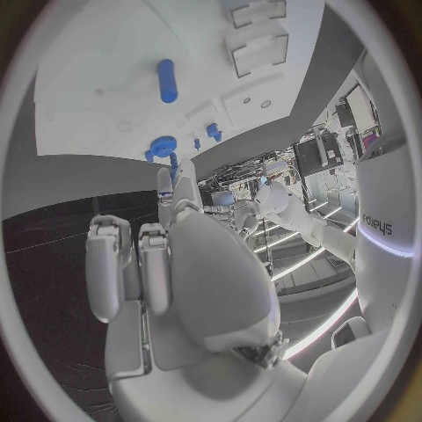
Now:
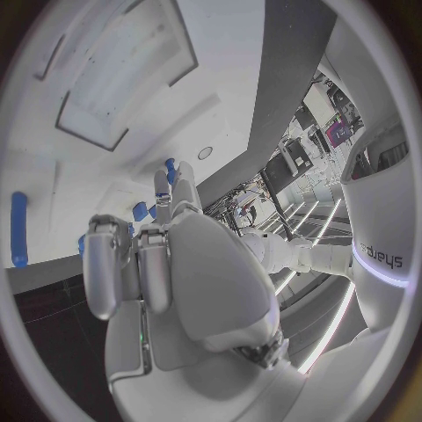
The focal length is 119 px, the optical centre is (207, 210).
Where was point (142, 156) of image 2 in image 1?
[236, 88]
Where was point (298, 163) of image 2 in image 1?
[329, 156]
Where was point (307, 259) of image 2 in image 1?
[319, 234]
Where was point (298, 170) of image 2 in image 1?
[328, 162]
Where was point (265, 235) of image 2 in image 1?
[289, 194]
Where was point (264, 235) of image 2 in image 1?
[289, 193]
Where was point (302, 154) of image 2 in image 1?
[335, 149]
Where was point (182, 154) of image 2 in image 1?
[254, 98]
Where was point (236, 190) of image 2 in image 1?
[268, 155]
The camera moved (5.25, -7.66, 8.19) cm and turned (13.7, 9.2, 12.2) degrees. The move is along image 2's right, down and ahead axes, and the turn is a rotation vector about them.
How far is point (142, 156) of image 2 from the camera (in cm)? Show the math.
Match in image 1: (236, 88)
Lens distortion: too large to triangulate
Estimated depth ≈ 10.2 cm
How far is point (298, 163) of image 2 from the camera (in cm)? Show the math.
Match in image 1: (329, 156)
Lens distortion: too large to triangulate
Estimated depth ≈ 104.7 cm
